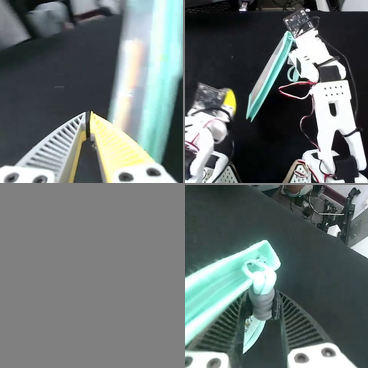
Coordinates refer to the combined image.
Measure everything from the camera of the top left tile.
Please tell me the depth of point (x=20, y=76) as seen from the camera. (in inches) That's 15.3 in.
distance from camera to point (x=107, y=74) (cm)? 36.3 cm or so.
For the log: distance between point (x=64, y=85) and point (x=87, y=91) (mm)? About 51 mm, straight-line.
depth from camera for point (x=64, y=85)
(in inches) Its depth is about 14.2 in.
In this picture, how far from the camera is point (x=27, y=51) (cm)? The depth is 43.4 cm.
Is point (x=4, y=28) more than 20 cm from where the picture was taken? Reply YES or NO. YES
